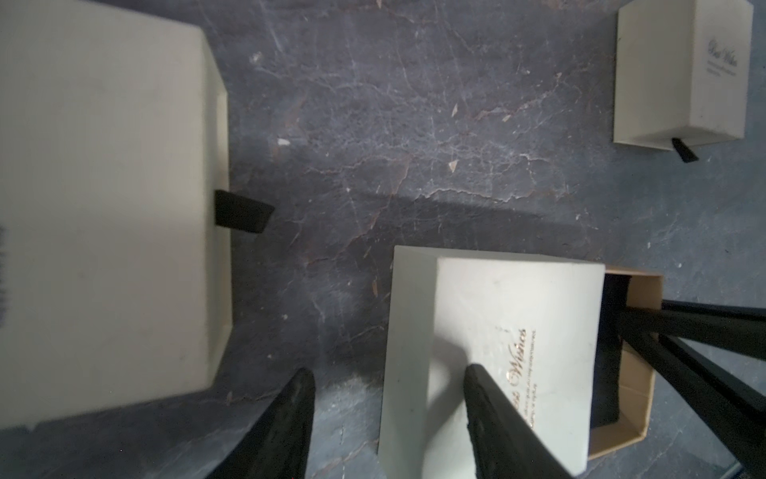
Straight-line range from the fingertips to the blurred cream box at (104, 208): 89 mm.
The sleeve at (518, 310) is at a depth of 105 mm.
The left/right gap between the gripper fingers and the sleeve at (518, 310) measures 51 mm right.
